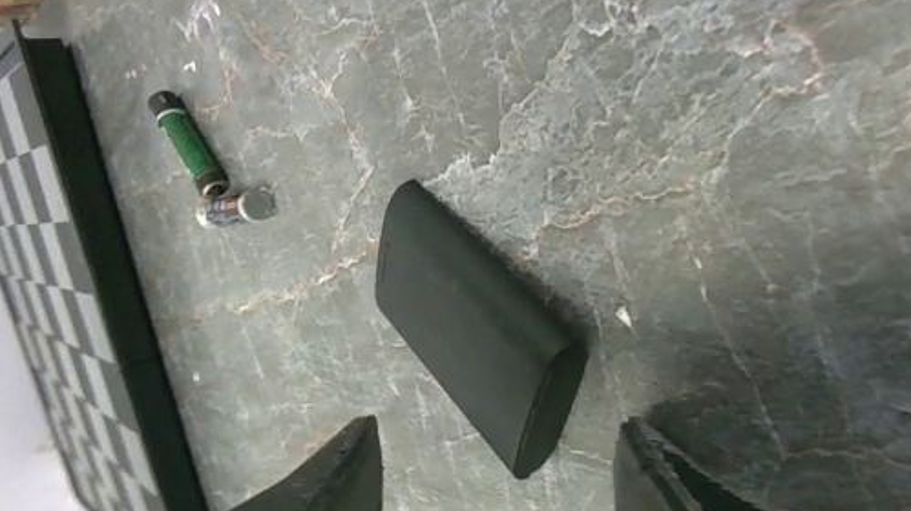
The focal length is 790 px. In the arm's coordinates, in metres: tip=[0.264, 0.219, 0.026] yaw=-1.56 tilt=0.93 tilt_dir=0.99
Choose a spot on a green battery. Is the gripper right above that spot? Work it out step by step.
Green battery: pixel (165, 103)
Where the gripper would land: (540, 413)
Gap right in the image ≈ -0.186 m
Gap up in the image ≈ 0.041 m
Image right, in the arm's axes = (cos(yaw), sin(yaw)) = (cos(-1.56), sin(-1.56)) = (0.011, -1.000)
Image up, in the arm's axes = (-sin(yaw), cos(yaw)) = (1.000, 0.011)
Move = gap right · image right + gap up · image up = -0.186 · (0.011, -1.000) + 0.041 · (1.000, 0.011) = (0.039, 0.186) m
New position = tip + move = (0.264, 0.219) + (0.039, 0.186) = (0.303, 0.405) m
Length of the move = √(0.039² + 0.186²) = 0.190 m
Lined up (within 0.02 m)? 0.190 ≥ 0.02, so no
